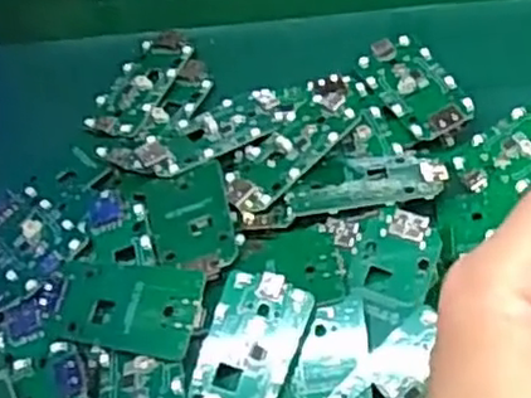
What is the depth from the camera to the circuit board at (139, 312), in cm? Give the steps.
Opposite edges: (62, 292), (200, 320)
Real span parallel to the image plane ≈ 5.0 cm
Span in pixels = √((200 − 62)² + (320 − 292)²) = 141 px
Focal length ≈ 820 px
Distance = focal length × real span / span in pixels = 820 × 5.0 / 141 = 29.1 cm
